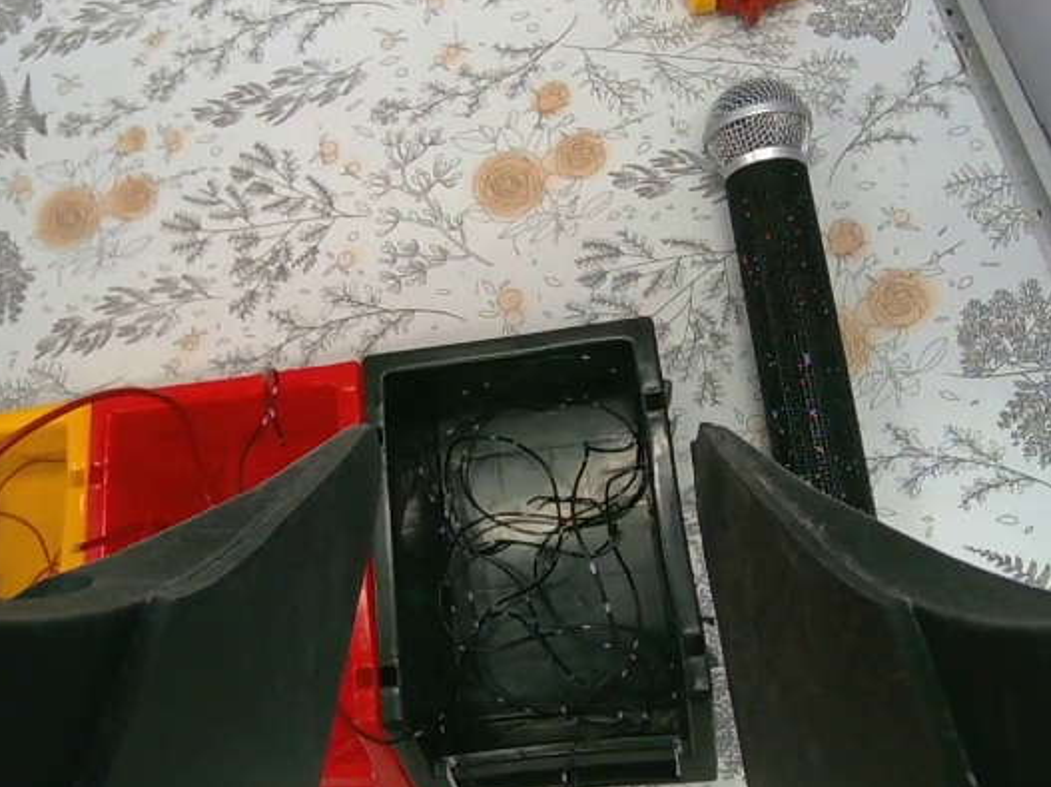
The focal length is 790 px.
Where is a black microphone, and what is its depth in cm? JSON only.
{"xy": [756, 124], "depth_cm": 35.8}
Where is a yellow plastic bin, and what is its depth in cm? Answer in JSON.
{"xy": [30, 503], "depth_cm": 40.2}
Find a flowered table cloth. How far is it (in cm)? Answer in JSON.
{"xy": [389, 110], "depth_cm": 44.4}
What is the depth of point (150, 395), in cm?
31.9
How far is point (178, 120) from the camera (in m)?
0.463
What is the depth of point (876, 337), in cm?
37.3
